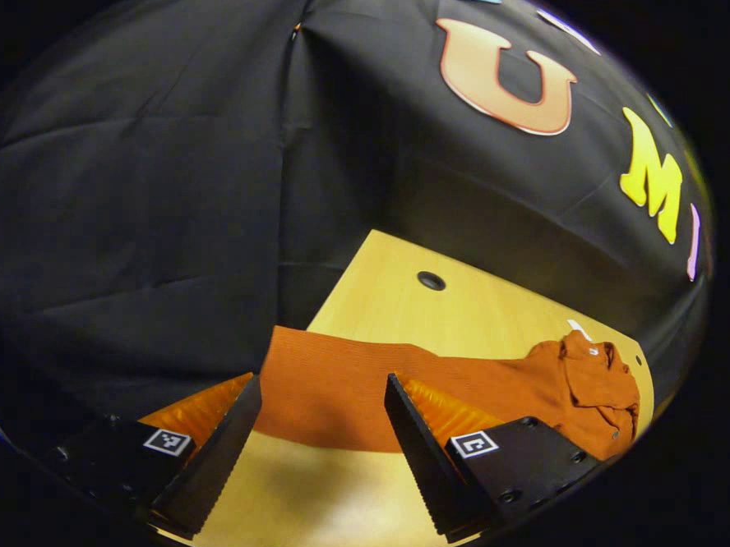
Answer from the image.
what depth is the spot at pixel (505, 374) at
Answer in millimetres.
Somewhere near 254 mm.
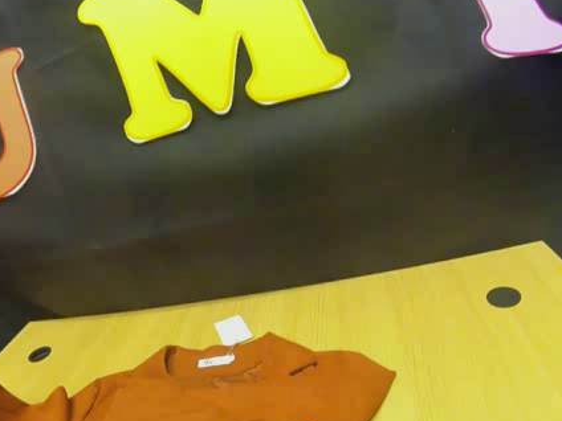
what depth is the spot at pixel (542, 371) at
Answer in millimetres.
Somewhere near 419 mm.
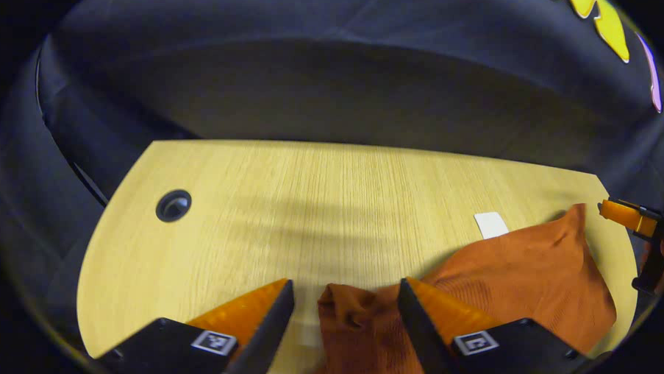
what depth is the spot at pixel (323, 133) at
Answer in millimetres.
Somewhere near 334 mm.
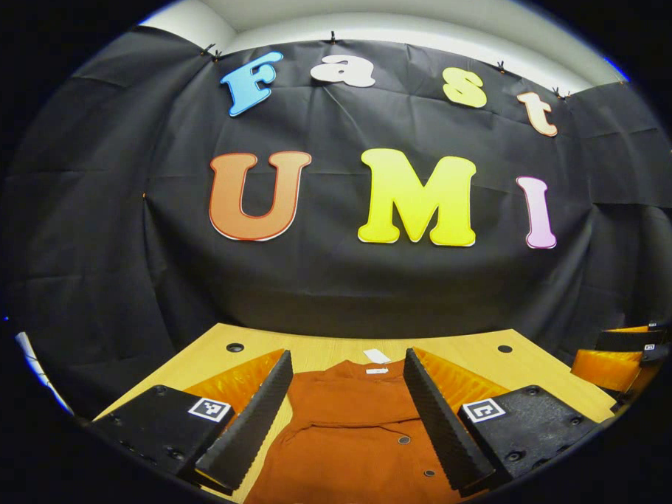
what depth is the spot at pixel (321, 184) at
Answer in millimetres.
Somewhere near 642 mm.
